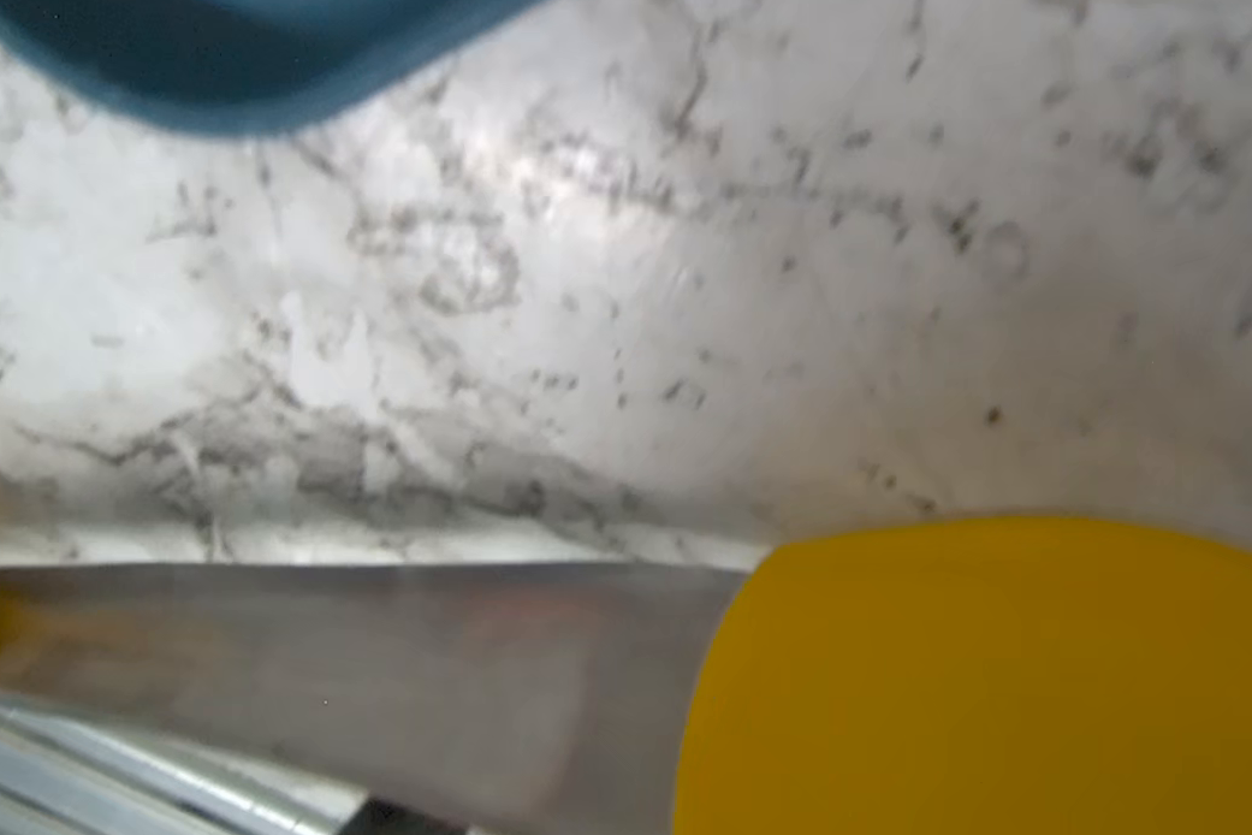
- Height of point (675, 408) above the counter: 0 cm
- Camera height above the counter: 7 cm
